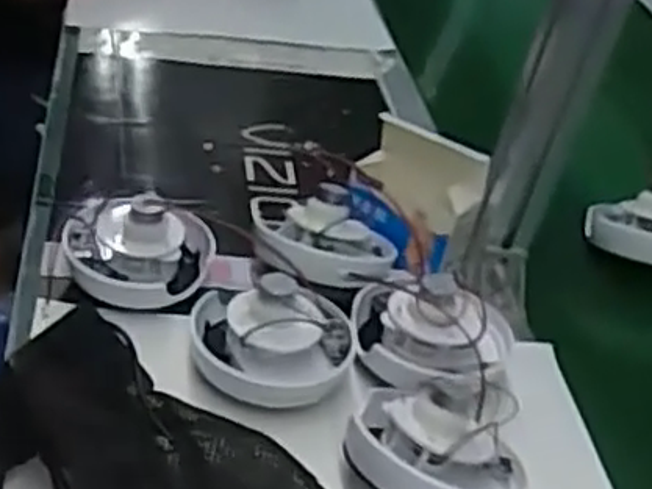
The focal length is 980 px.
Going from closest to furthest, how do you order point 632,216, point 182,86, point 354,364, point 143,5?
point 354,364
point 632,216
point 182,86
point 143,5

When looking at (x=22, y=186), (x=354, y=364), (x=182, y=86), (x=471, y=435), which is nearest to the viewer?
(x=471, y=435)

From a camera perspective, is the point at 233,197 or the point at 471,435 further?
the point at 233,197

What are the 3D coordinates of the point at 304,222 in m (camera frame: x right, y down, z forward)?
(-0.016, -0.015, 0.716)

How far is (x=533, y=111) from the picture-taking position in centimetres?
71.0

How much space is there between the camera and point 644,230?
2.692 ft

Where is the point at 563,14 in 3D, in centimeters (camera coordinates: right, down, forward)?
(14.4, -14.0, 66.4)

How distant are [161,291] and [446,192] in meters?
0.226

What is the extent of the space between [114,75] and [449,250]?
381 mm

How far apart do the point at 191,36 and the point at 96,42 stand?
0.105 metres

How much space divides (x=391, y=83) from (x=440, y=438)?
628 mm

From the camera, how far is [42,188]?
0.809 m

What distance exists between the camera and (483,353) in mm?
660

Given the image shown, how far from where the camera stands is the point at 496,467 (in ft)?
1.950

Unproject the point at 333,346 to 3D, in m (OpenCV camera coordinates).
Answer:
(0.005, 0.066, 0.644)

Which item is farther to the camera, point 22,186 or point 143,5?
point 22,186

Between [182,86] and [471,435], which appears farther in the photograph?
[182,86]

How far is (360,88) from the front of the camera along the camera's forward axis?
107.4cm

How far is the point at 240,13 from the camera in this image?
1.285 m

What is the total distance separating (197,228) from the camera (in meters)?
0.712

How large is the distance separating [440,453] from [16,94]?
940 mm

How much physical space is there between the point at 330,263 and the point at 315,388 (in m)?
0.114

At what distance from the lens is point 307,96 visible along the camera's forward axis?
107.5cm
